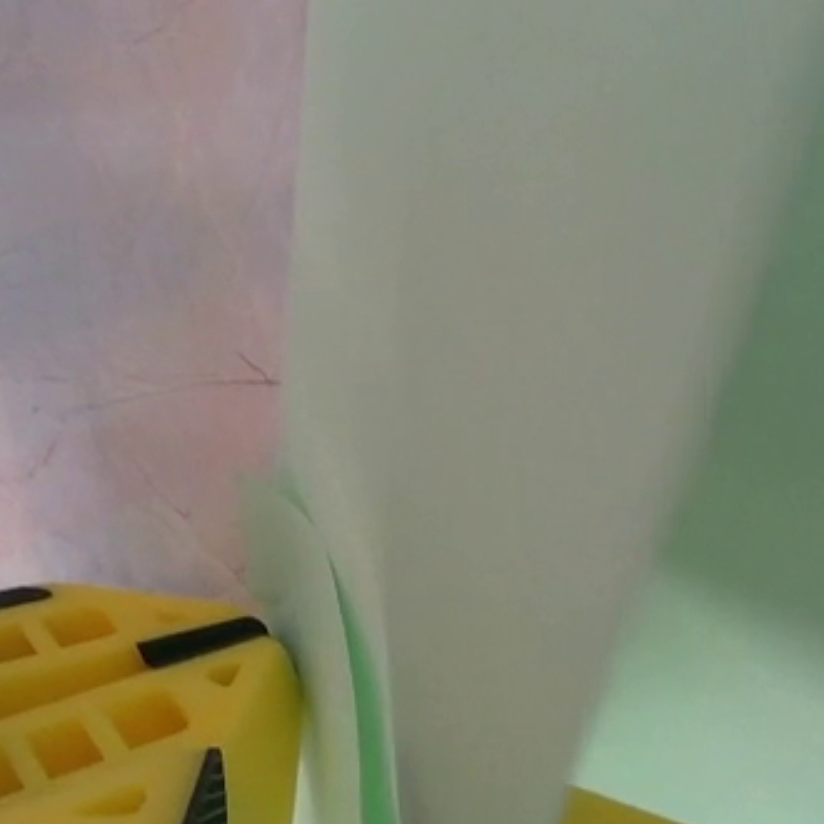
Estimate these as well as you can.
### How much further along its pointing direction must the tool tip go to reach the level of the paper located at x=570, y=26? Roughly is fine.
About 4 centimeters.

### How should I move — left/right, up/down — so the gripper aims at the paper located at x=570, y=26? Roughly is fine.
3 centimeters to the right / 7 centimeters up.

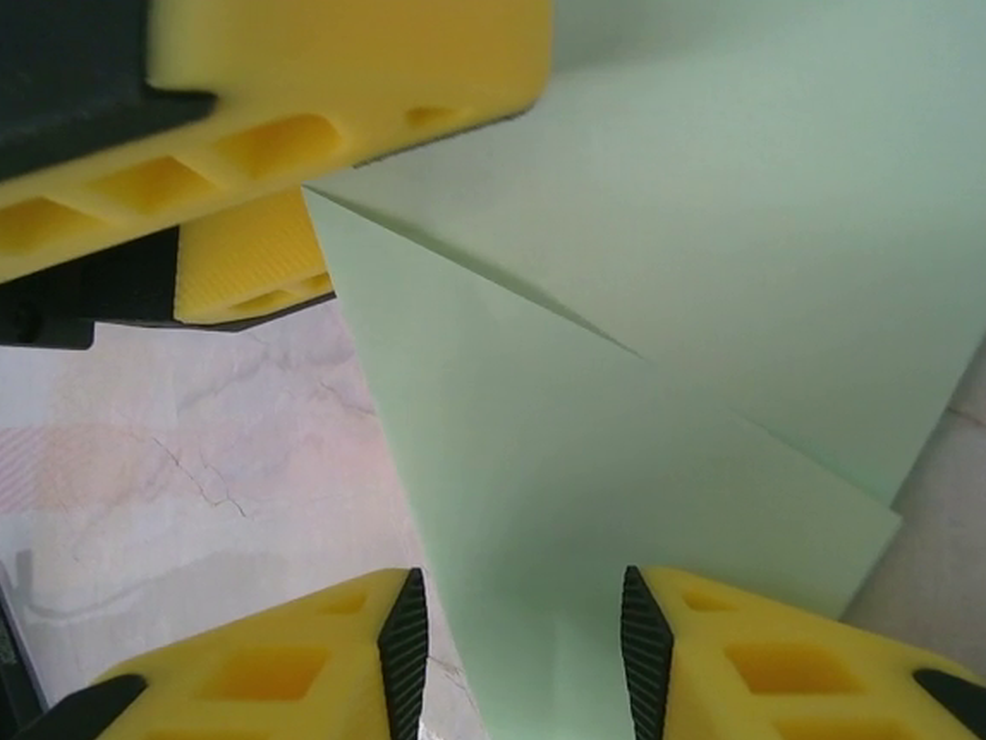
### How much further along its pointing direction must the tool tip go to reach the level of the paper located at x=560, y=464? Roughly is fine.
About 2 centimeters.

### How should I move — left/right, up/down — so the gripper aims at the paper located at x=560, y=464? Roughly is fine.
1 centimeter to the right / 1 centimeter up.

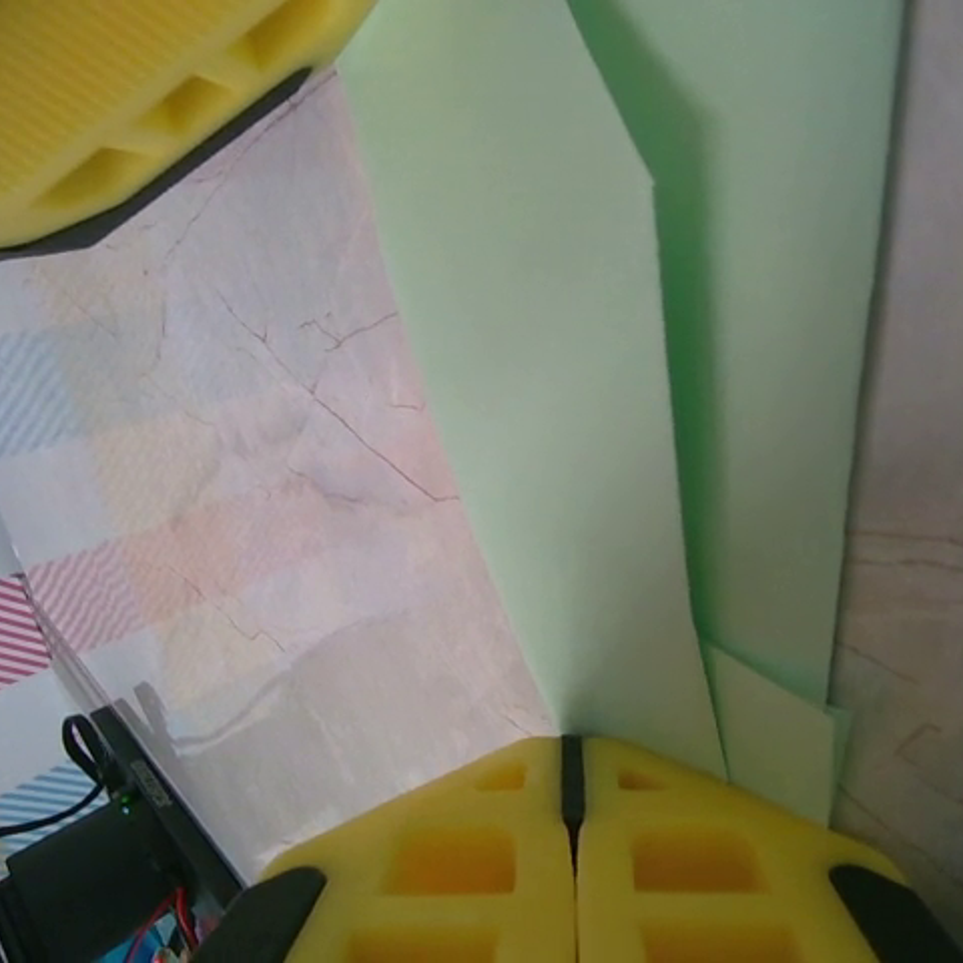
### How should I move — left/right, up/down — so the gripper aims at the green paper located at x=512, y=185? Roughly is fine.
1 centimeter to the left / 7 centimeters up.

